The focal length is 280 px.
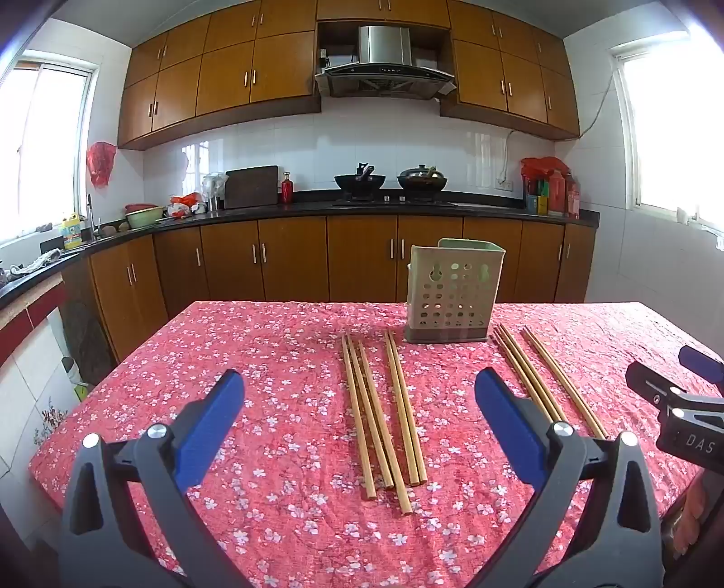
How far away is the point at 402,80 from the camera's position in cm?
134.6

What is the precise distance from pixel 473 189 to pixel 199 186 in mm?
2149

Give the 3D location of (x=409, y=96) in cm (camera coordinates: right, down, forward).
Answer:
(34.9, -144.5, 161.8)

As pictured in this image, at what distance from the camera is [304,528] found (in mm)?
145

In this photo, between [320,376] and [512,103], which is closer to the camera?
[320,376]

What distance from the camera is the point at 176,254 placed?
1.432m

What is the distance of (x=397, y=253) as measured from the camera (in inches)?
59.01

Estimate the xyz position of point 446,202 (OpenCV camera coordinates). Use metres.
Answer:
(0.624, -0.675, 1.882)

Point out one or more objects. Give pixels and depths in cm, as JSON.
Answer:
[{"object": "red floral tablecloth", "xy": [281, 362], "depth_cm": 35.0}, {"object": "pale green perforated utensil holder", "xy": [453, 290], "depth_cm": 36.7}]

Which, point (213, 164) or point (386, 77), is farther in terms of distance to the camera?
point (213, 164)

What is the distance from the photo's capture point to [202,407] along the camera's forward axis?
77 mm

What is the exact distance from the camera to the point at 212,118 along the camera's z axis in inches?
56.33

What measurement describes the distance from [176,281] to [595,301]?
293.8 centimetres

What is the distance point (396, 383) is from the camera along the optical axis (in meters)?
0.307

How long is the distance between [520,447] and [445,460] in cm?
16.9

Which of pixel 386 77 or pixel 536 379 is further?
pixel 386 77

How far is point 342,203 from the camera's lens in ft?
5.088

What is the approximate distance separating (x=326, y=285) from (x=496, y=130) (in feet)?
5.948
